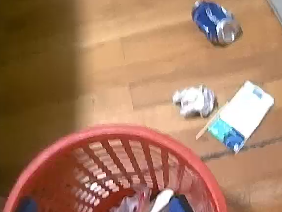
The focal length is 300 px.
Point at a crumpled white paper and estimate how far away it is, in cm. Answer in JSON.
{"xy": [193, 101], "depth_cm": 57.5}
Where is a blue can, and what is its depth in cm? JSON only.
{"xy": [217, 23], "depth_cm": 59.2}
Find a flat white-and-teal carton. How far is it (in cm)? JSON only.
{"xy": [241, 116], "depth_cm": 55.8}
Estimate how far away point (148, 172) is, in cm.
45.7
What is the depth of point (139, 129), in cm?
34.8
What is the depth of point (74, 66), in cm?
71.2
